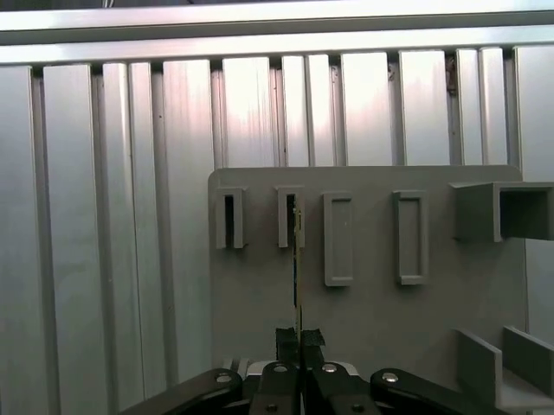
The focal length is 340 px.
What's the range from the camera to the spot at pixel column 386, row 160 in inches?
That's 9.0 in.
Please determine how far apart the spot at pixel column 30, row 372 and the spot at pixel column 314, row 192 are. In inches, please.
The distance is about 8.8 in.
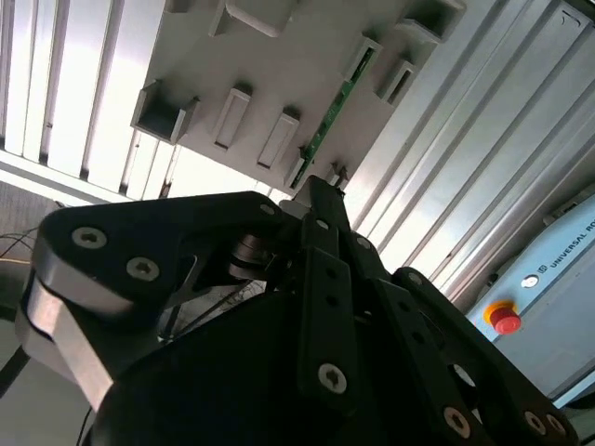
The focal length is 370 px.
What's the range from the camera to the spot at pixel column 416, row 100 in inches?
That's 13.0 in.
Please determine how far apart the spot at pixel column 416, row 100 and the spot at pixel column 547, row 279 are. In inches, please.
The distance is about 9.3 in.
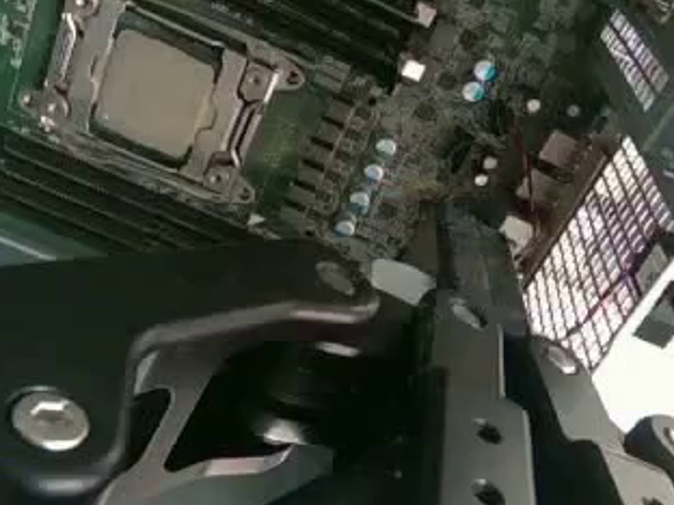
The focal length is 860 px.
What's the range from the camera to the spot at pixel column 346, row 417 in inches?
That's 4.5 in.
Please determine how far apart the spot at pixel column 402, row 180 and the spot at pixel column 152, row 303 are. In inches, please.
The distance is about 10.7 in.
